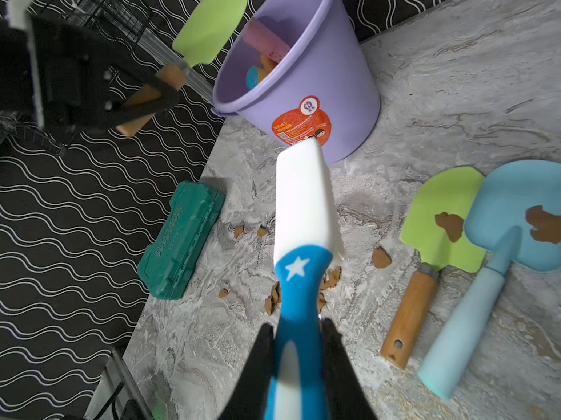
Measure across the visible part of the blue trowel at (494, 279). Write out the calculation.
True span ≈ 20.5 cm
Edges: (434, 392), (558, 163)
Span in pixels = √((558 - 434)² + (392 - 163)²) = 260 px
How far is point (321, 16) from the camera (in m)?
0.233
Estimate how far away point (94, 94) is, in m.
0.180
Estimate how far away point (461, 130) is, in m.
0.285
